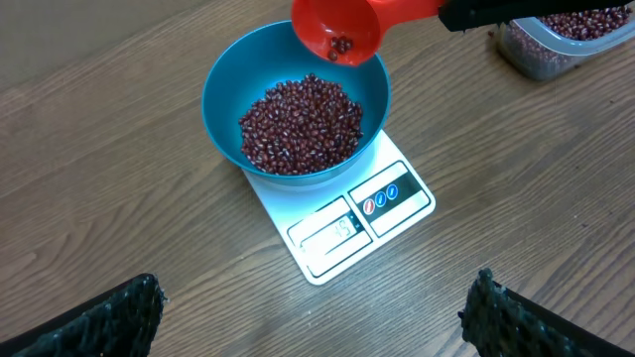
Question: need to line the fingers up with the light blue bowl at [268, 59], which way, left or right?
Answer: left

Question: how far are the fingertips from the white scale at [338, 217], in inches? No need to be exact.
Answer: The white scale at [338, 217] is 9 inches away.

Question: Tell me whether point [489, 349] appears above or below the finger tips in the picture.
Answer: Point [489, 349] appears below the finger tips in the picture.

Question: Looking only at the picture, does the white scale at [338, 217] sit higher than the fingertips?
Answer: Yes.

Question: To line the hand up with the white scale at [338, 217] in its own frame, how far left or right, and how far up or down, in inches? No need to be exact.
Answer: Go 1 inch to the right and 4 inches down.

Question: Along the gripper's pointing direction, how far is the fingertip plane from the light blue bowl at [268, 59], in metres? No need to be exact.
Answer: I'd say 0.29 metres.

